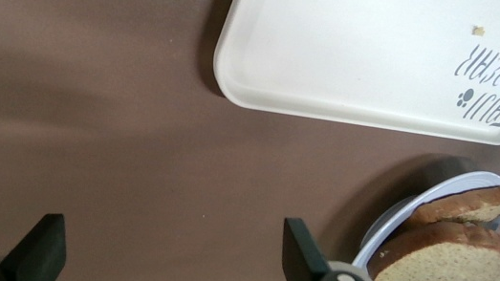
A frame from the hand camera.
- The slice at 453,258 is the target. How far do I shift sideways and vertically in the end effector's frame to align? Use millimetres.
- 237 mm right and 96 mm down
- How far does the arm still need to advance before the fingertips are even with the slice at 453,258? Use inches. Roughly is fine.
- 6 in
